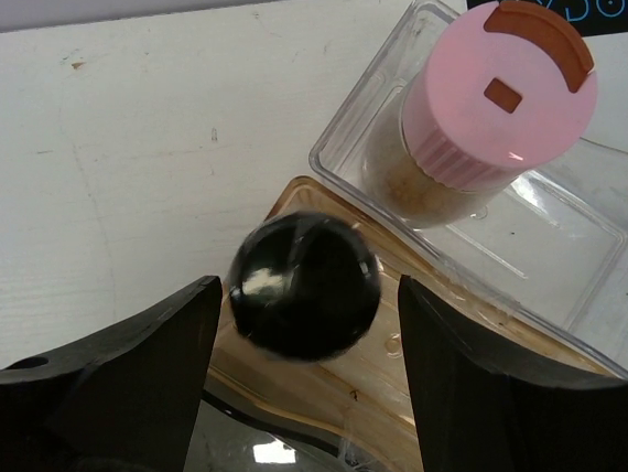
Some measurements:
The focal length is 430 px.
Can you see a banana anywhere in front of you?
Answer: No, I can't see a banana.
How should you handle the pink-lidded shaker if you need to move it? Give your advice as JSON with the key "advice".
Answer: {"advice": "Grip it around the body with gentle, steady force, lift it straight up out of the clear tray and keep it upright so nothing spills."}
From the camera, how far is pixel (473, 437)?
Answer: 2.9 inches
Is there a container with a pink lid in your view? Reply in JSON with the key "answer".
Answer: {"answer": "yes"}
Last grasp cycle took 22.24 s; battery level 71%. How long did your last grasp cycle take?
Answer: My last grasp cycle took 22.24 s.
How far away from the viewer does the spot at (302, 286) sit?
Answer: 4.4 inches
